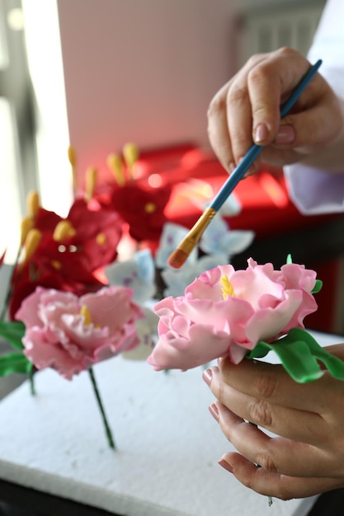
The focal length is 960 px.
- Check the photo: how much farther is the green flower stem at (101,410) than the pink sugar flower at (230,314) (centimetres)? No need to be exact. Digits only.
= 20
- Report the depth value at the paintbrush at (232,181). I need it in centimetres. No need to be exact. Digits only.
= 66
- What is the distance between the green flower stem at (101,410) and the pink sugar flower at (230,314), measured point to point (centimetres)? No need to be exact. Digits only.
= 23
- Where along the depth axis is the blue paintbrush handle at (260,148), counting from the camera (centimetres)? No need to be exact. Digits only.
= 74
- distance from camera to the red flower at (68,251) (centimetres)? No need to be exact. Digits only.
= 75
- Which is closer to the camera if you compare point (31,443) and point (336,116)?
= point (31,443)
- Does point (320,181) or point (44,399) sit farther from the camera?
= point (320,181)
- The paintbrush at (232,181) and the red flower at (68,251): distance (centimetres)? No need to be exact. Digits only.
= 16
